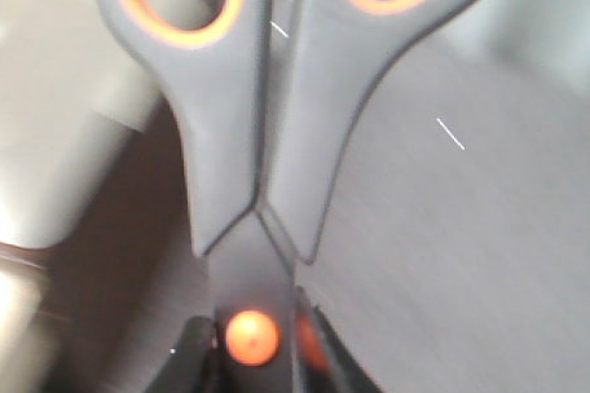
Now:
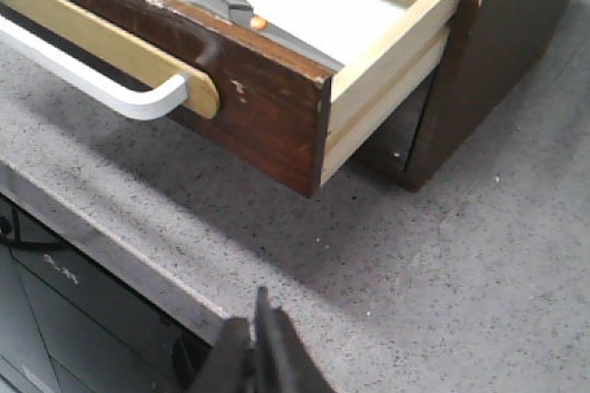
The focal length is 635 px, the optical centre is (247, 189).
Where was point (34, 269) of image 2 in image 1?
out of view
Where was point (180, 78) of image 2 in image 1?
out of view
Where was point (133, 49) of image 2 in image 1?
out of view
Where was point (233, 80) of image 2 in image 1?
out of view
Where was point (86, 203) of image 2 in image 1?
out of view
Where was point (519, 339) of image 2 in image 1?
out of view
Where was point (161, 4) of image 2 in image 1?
out of view
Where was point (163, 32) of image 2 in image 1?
out of view
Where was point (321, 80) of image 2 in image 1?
out of view
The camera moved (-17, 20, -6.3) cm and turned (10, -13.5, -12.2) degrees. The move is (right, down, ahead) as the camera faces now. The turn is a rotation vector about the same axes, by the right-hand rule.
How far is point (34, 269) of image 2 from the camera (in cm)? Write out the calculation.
Same point in image 1: out of view, so can't triangulate
Depth by eye ≈ 67.2 cm
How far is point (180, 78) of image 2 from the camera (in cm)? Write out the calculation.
Same point in image 1: out of view, so can't triangulate
Depth by eye ≈ 32.5 cm
